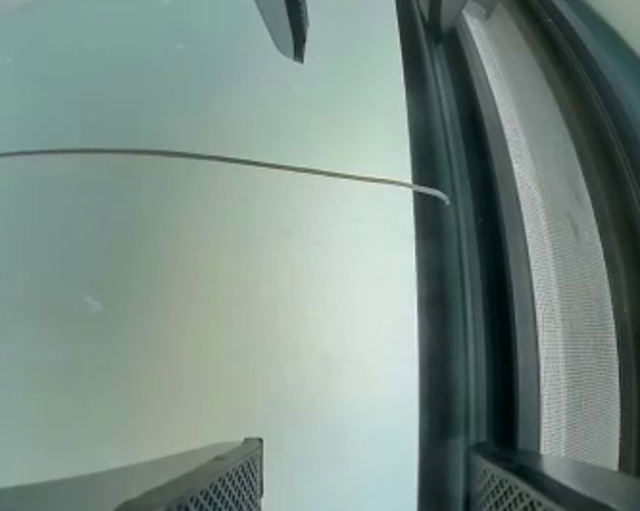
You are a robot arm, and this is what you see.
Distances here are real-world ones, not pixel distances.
Question: Compute the norm of the vector from pixel (233, 206) to pixel (552, 333). Tell me briefly.
Answer: Just about 9.7 inches.

Question: Let me know the depth of pixel (541, 279). Answer in a sentence.
Answer: It's roughly 7.6 inches from the lens.

Question: Taking 3 inches as the threshold, is pixel (554, 302) beyond it from the camera? Reply YES or NO.
Answer: YES.

Question: distance from camera to pixel (552, 333)? Answer in a sentence.
Answer: Pixel (552, 333) sits about 7.0 inches away.

Question: What's the camera's distance to pixel (566, 279)? Answer in a sentence.
Answer: Pixel (566, 279) sits about 7.3 inches away.

Question: How far away from the viewer does pixel (546, 339) sit? Tell me briefly.
Answer: About 7.0 inches.

Question: Estimate the camera's range to pixel (233, 206). Answer in a sentence.
Answer: The depth is 6.9 inches.

Question: What depth would a depth sensor at the camera report for pixel (318, 114)? Tell me briefly.
Answer: Close to 8.0 inches.

